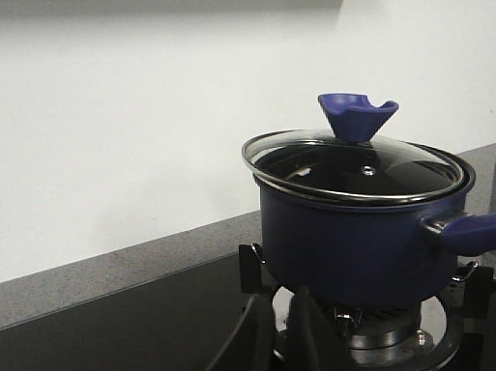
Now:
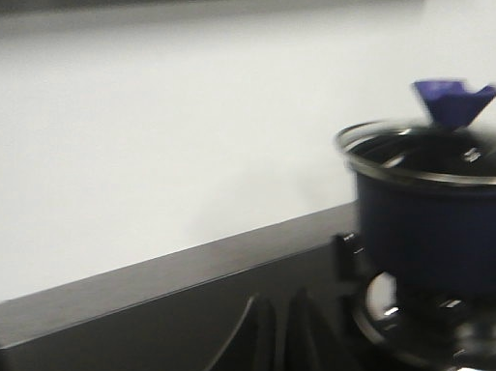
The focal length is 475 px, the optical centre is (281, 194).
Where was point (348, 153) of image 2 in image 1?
[254, 164]
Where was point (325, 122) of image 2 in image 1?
[236, 129]
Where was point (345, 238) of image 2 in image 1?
[253, 248]
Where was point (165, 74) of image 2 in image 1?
[64, 73]
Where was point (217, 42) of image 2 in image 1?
[122, 43]
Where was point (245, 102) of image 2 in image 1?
[152, 106]
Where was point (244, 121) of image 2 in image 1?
[151, 125]
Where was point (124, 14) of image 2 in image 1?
[16, 7]
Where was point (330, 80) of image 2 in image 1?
[242, 88]
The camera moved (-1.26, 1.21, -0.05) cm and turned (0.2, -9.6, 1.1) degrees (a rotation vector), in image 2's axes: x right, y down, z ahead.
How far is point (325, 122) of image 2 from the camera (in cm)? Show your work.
Same point in image 1: (236, 129)
Lens distortion: small
Corrected for the turn = (236, 129) rotated by (-0.2, 9.6, -1.1) degrees = (315, 131)
Parallax in x = 315 − 325 = -10 px
Pixels from centre = 315 − 281 = 34 px
Depth = (focal length × move right − pixels from centre × move ahead) / parallax = (475 × (-1.26) − 34 × (-0.05)) / (-10) = (-598.5 − (-1.7)) / (-10) = -596.8 / (-10) = 59.7 cm
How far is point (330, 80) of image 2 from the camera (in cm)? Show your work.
Same point in image 1: (242, 88)
Lens distortion: small
Corrected for the turn = (242, 88) rotated by (-0.2, 9.6, -1.1) degrees = (320, 90)
Parallax in x = 320 − 330 = -10 px
Pixels from centre = 320 − 281 = 39 px
Depth = (focal length × move right − pixels from centre × move ahead) / parallax = (475 × (-1.26) − 39 × (-0.05)) / (-10) = (-598.5 − (-1.95)) / (-10) = -596.55 / (-10) = 59.7 cm
